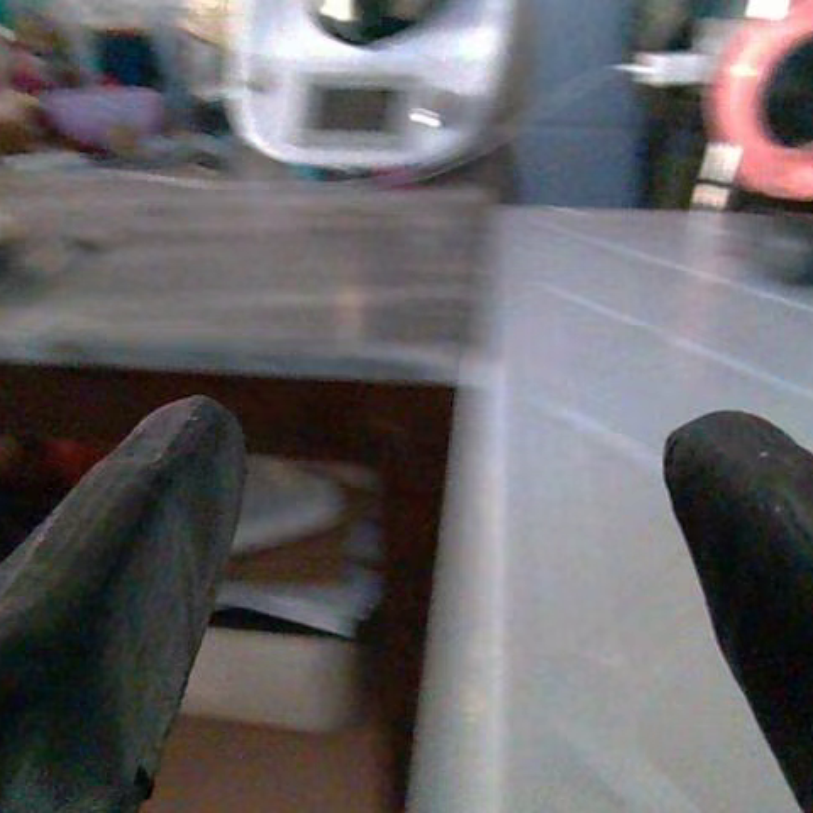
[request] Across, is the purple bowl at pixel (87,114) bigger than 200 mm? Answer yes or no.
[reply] no
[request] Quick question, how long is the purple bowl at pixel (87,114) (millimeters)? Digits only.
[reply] 136
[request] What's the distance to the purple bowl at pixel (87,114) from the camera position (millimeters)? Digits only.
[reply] 847
